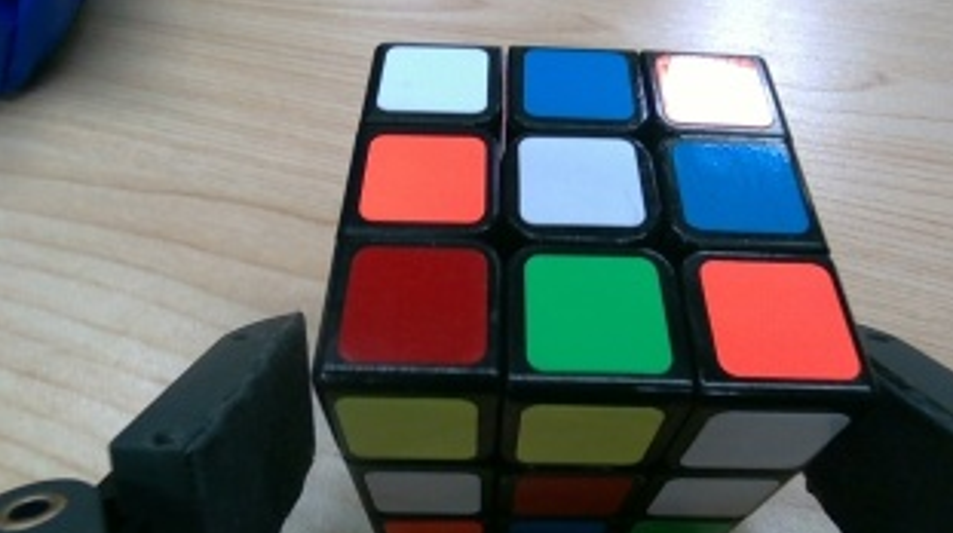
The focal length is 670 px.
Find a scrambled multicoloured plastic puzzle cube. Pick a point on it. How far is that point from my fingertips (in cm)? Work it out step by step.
Where the fingertips would meet: at (547, 363), depth ≈ 11.2 cm
Scrambled multicoloured plastic puzzle cube: at (592, 372), depth ≈ 6.0 cm
Ahead = object depth − fingertip depth = 6.0 − 11.2 = -5.2 cm
Right of the fingertips ≈ 0.0 cm
Down from the fingertips ≈ -0.3 cm
Total distance = √(ahead² + right² + down²) = √((-5.2)² + 0.0² + (-0.3)²) = 5.2 cm
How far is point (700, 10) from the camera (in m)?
0.20
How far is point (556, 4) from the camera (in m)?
0.20
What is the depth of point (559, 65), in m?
0.08
